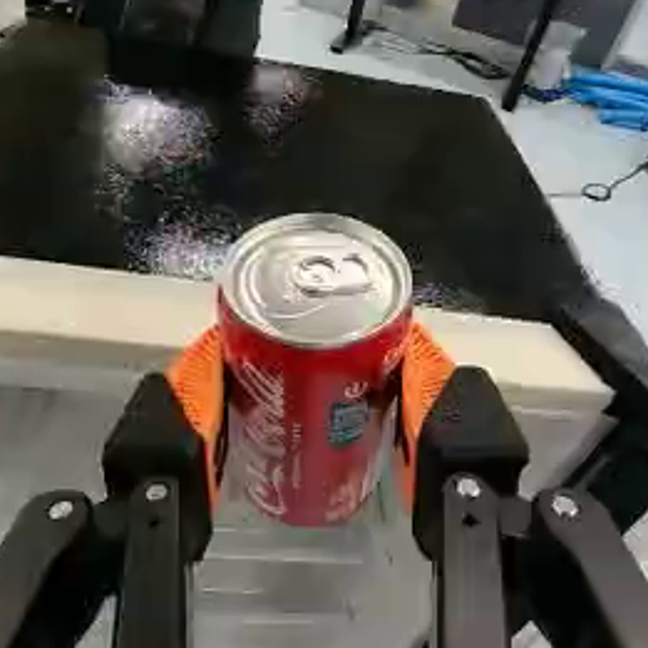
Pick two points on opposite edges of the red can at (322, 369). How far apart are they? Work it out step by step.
Real size ~ 4.8 cm
Endpoints: (229, 369), (396, 369)
Size in pixels = 396 - 229 = 167 px
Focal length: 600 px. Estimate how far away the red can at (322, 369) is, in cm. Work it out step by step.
Depth = focal length * real size / size in pixels = 600 * 4.8 / 167 = 17.2 cm
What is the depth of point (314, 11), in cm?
345.2
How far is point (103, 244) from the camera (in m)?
0.338
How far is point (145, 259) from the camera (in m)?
0.335
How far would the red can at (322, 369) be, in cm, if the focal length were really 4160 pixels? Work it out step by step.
Depth = focal length * real size / size in pixels = 4160 * 4.8 / 167 = 119.6 cm
